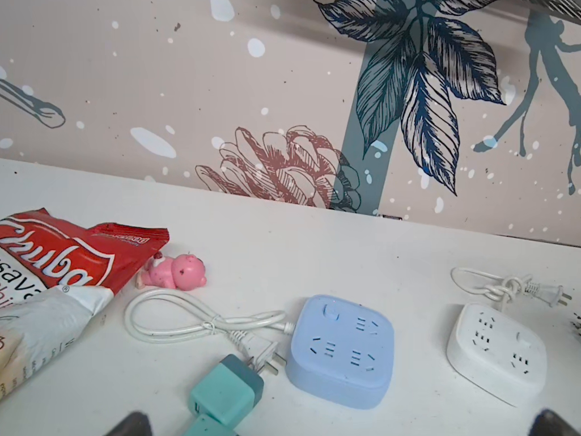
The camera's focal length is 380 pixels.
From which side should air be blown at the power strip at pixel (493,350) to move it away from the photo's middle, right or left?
left
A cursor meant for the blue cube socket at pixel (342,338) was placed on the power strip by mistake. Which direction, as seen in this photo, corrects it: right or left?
left
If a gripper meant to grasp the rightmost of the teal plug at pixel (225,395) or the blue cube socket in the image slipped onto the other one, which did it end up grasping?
the teal plug
